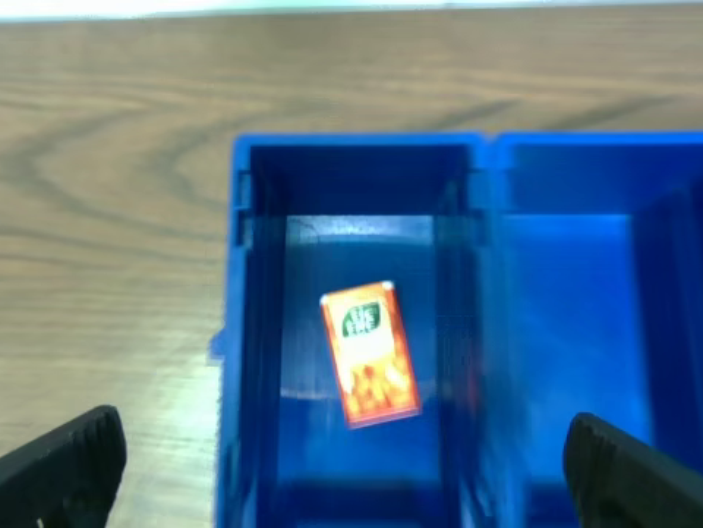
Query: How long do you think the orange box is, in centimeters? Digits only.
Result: 6.2
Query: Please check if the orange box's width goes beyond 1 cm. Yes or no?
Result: Yes.
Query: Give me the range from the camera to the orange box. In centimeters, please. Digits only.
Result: 22.1
